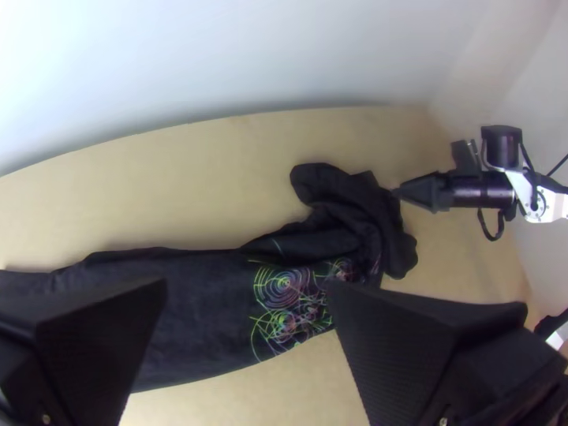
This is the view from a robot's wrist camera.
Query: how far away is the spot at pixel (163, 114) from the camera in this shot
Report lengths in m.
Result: The depth is 0.508 meters.
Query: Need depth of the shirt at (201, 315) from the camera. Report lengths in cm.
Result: About 25.8 centimeters.
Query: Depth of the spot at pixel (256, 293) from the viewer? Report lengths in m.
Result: Roughly 0.280 meters.
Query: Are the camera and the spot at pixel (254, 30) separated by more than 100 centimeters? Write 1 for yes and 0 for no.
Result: 0
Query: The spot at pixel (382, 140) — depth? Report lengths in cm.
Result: About 56.2 centimeters from the camera.
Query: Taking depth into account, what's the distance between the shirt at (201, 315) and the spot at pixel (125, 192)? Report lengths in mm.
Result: Around 212 millimeters.
